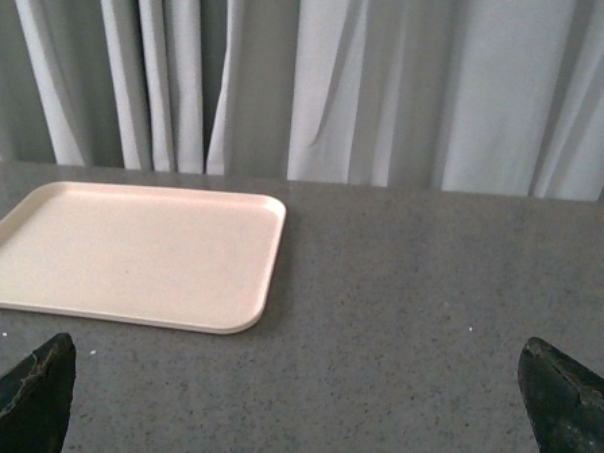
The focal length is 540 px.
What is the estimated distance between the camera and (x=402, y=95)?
0.612 meters

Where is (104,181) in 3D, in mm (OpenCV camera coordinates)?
(-258, -59, 683)

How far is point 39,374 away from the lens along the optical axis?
0.080 meters

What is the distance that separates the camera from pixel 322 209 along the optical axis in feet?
2.088

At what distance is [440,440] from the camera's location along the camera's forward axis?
0.370 meters

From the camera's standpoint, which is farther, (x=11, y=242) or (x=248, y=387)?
(x=11, y=242)

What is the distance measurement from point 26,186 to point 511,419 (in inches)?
23.61

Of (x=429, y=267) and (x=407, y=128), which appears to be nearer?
(x=429, y=267)

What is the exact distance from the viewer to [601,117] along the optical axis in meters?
0.590

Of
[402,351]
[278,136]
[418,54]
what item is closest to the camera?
[402,351]

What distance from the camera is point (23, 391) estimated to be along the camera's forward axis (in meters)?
0.076

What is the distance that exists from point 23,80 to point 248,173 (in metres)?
0.326

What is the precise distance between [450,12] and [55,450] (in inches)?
23.17

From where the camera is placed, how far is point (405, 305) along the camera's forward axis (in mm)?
489

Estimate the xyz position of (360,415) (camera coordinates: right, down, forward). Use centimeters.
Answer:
(4.1, 13.4, 38.3)

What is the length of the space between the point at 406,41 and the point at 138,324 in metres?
0.396

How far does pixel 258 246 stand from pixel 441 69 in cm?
28.4

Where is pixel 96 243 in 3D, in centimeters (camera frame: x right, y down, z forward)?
(-21.8, 1.8, 55.3)

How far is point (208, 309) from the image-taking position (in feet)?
1.544

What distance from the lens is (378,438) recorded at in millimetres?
368

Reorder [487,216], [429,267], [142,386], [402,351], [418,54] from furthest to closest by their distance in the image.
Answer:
1. [487,216]
2. [418,54]
3. [429,267]
4. [402,351]
5. [142,386]

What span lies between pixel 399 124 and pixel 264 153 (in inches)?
6.80
